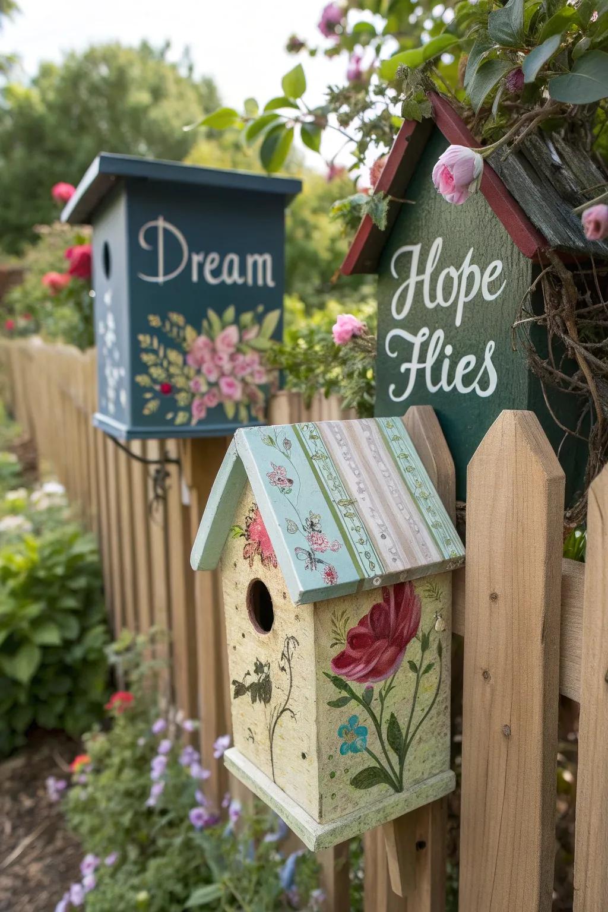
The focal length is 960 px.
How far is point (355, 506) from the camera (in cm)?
53.4
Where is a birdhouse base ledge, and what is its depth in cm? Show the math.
Position in the image: (345, 823)
Edges: (226, 768), (452, 789)
Size in the image = sqrt((452 - 226)^2 + (789 - 768)^2) = 227 px
Physical size: about 13.4 cm
Depth = focal length * physical size / size in the image = 960 * 13.4 / 227 = 56.7 cm
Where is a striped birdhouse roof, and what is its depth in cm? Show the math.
Position in the image: (333, 505)
Edges: (215, 486), (453, 527)
Size in the image = sqrt((453 - 215)^2 + (527 - 486)^2) = 242 px
Physical size: about 13.5 cm
Depth = focal length * physical size / size in the image = 960 * 13.5 / 242 = 53.6 cm
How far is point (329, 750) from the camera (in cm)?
53.3
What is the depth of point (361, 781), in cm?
55.0
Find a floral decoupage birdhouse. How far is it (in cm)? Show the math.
Position in the image: (333, 622)
Edges: (315, 425), (352, 833)
Size in the image = sqrt((352 - 315)^2 + (833 - 425)^2) = 410 px
Physical size: about 23.6 cm
Depth = focal length * physical size / size in the image = 960 * 23.6 / 410 = 55.3 cm
